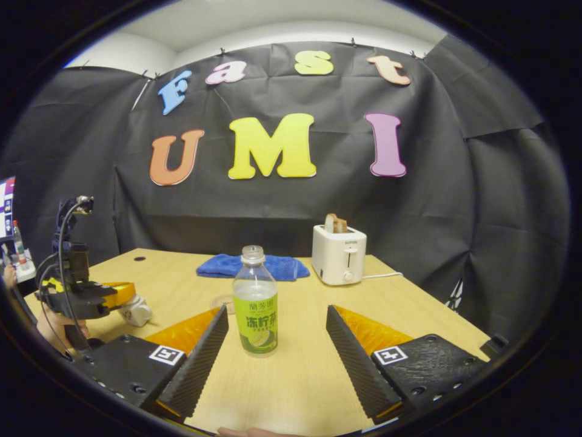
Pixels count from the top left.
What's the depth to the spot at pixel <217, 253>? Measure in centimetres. 75.0 cm, roughly.
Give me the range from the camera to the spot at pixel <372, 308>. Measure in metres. It's roughly 0.360 m from the lens.
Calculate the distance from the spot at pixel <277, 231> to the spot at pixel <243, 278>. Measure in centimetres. Somewhere around 49.9 cm.
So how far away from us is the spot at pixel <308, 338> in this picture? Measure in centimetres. Approximately 27.3 cm.
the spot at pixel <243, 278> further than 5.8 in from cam Yep.
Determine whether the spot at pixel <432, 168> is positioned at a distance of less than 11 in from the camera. Nope.
